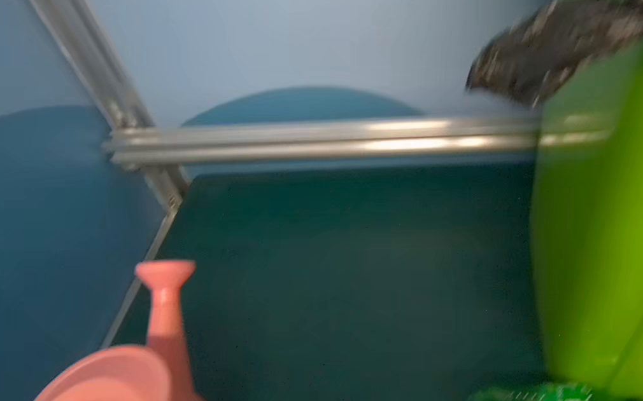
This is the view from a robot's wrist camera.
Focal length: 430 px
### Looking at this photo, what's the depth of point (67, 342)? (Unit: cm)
50.1

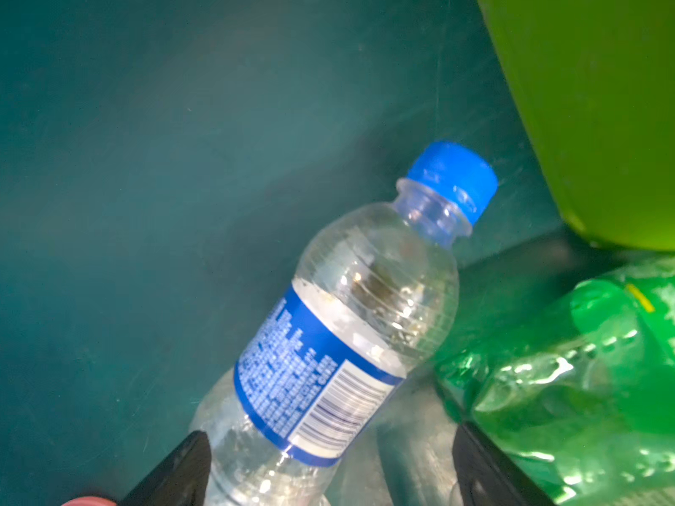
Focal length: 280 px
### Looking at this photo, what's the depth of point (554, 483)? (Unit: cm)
8.7

